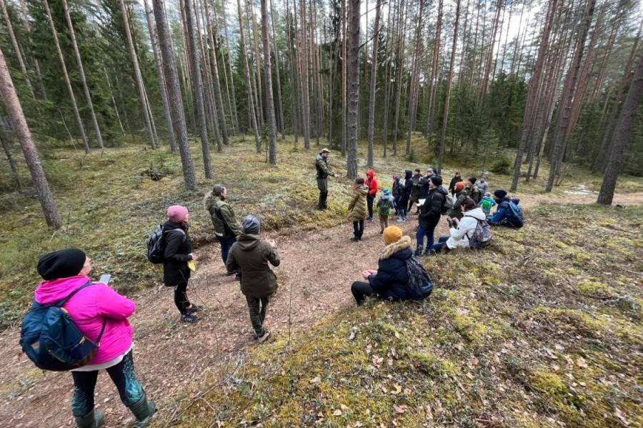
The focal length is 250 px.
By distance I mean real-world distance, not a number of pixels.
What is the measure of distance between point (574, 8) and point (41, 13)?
125 feet

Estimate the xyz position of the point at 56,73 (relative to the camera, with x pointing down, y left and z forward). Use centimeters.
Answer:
(-1020, 1923, 1792)

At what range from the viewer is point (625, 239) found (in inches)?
275

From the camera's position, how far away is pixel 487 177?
22.0 metres

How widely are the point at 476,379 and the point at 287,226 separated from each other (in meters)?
7.06

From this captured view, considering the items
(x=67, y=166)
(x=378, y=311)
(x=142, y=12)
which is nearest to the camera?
(x=378, y=311)

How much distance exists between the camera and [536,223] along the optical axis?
877 centimetres

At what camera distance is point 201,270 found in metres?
6.80

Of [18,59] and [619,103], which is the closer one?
[18,59]

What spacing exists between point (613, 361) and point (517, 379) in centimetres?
132

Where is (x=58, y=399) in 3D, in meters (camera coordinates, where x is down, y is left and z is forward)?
(2.80, 3.97, 3.74)

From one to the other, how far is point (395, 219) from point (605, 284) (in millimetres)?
6607

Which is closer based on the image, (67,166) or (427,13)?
(67,166)

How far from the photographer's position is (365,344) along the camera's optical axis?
3408 millimetres

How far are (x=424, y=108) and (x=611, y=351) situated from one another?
41.8 metres

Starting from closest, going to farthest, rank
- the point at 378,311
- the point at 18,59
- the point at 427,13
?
the point at 378,311, the point at 18,59, the point at 427,13

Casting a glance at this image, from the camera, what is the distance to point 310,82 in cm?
3503

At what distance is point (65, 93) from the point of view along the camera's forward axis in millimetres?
18469

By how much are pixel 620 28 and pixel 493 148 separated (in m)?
19.6

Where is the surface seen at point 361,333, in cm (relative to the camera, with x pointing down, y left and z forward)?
(174, -58, 360)

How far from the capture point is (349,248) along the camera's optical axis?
26.5ft

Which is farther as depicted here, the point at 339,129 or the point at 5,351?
the point at 339,129

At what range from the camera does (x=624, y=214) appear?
9.73m
